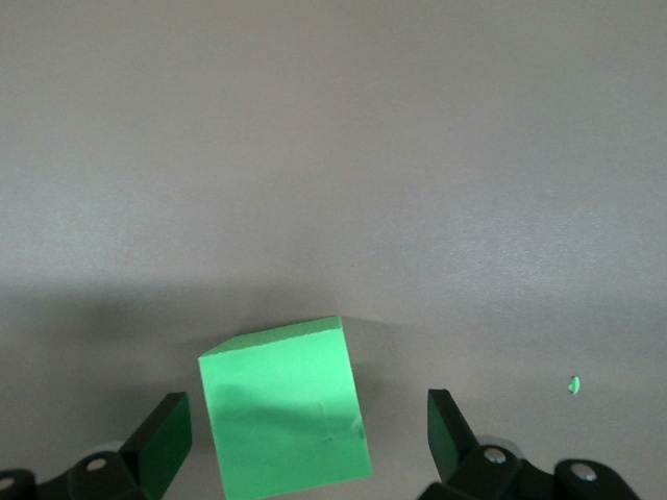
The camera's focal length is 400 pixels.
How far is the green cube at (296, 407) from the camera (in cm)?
15.1
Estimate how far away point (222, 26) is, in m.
0.231
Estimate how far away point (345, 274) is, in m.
0.222
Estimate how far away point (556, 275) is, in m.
0.222
